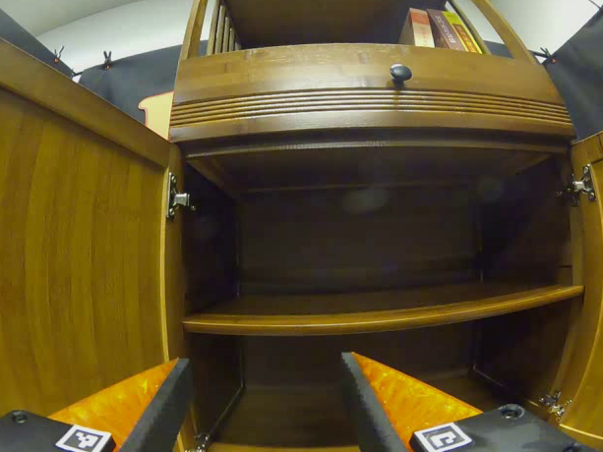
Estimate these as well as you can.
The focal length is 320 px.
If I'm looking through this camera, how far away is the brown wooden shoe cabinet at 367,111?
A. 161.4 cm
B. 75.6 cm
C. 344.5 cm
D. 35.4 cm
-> D
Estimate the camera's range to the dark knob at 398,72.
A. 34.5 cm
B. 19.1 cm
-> A
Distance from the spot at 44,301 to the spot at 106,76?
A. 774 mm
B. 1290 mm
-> B
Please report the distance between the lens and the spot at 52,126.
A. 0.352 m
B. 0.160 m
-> B
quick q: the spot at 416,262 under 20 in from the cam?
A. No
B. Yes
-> A
